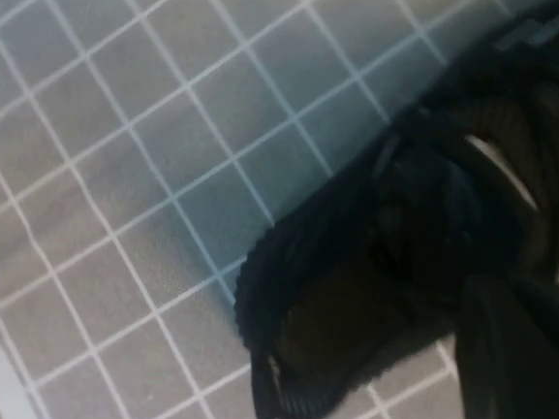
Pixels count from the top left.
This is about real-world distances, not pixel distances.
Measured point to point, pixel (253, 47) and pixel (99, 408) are 208 millimeters apart.
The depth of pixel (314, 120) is 305 millimeters.
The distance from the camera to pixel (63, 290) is 317 millimeters.
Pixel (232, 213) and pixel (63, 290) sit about 101 millimeters from each other.
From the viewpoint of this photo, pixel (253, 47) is 314 millimeters away.
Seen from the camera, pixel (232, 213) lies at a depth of 307 millimeters.
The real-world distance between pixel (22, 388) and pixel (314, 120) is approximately 211 millimeters.
